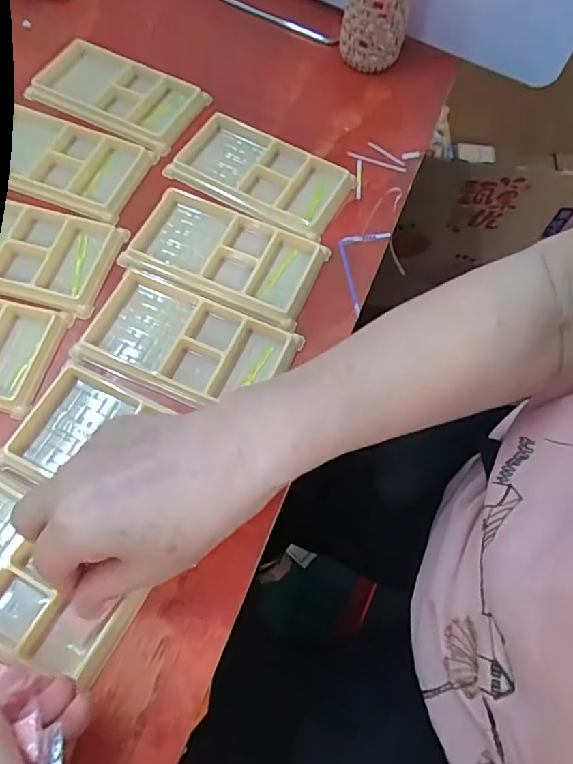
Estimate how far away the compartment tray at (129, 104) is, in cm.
46.9
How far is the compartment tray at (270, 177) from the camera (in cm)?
44.0
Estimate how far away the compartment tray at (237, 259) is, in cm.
40.6
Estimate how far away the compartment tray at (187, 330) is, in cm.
37.4
